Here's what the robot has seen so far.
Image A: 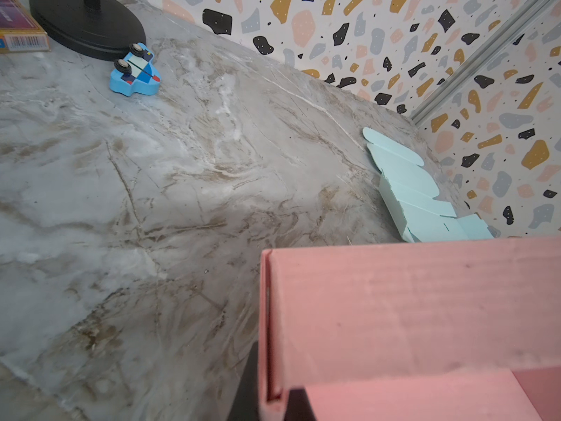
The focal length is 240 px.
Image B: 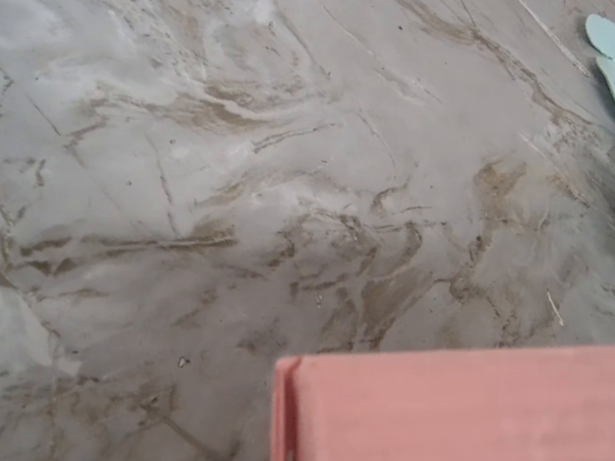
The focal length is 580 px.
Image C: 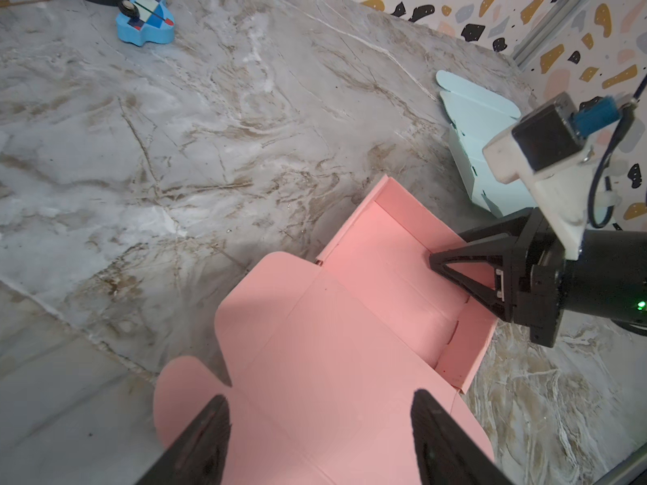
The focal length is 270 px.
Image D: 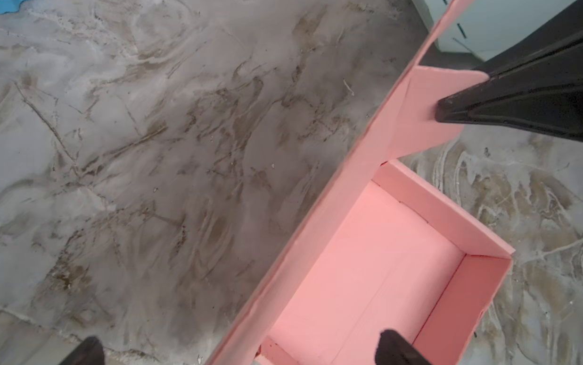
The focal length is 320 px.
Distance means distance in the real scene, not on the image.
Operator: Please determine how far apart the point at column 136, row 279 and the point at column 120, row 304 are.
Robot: 0.019 m
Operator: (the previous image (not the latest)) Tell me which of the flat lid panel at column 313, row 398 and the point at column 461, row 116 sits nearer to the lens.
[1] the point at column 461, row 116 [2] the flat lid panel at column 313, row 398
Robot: [2] the flat lid panel at column 313, row 398
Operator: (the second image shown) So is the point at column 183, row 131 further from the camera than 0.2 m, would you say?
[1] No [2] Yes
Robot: [2] Yes
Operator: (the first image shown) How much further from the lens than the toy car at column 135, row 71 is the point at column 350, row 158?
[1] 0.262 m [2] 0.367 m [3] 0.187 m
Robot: [3] 0.187 m
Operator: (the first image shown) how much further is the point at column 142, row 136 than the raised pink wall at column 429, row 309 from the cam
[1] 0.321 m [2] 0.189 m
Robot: [2] 0.189 m
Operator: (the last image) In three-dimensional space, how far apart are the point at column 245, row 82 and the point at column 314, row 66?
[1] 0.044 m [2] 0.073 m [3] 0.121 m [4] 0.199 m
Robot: [2] 0.073 m
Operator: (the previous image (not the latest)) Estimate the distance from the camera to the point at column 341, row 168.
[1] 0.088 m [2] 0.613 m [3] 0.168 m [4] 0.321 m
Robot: [4] 0.321 m
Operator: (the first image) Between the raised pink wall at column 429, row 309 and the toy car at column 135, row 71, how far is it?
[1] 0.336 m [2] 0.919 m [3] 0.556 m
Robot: [1] 0.336 m
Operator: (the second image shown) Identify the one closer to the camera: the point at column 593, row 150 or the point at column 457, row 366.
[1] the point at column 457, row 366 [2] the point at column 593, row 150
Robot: [1] the point at column 457, row 366
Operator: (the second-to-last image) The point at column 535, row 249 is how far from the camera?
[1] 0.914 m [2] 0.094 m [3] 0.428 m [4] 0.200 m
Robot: [4] 0.200 m
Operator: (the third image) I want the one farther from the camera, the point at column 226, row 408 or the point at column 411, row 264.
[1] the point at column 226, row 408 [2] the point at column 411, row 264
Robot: [2] the point at column 411, row 264
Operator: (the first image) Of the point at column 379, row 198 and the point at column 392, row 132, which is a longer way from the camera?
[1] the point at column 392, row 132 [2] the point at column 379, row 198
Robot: [1] the point at column 392, row 132
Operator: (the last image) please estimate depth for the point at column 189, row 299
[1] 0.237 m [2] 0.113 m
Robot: [1] 0.237 m
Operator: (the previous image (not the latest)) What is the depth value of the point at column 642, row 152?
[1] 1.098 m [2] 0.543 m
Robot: [2] 0.543 m
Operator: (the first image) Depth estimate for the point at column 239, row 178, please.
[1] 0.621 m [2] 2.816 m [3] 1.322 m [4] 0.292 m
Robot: [4] 0.292 m
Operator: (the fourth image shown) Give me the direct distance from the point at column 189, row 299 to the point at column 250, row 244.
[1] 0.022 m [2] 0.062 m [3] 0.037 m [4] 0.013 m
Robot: [2] 0.062 m
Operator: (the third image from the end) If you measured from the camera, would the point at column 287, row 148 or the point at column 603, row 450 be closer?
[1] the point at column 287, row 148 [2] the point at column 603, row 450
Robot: [2] the point at column 603, row 450
